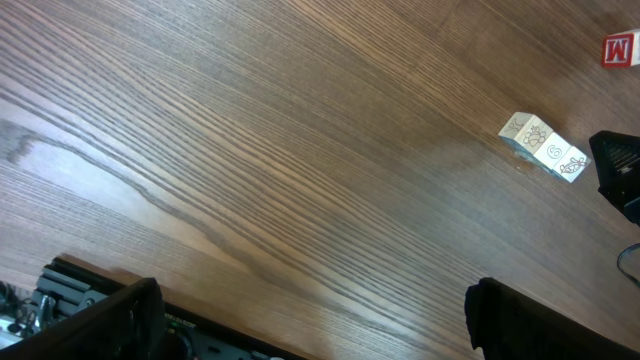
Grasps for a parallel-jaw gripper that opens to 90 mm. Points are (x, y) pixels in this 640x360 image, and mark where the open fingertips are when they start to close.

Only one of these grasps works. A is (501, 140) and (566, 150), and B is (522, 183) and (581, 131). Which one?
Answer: B

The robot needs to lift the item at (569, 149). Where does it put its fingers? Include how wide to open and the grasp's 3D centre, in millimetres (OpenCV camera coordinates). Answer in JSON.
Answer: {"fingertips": [[520, 167], [553, 126]], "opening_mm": 53, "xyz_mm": [236, -37, 351]}

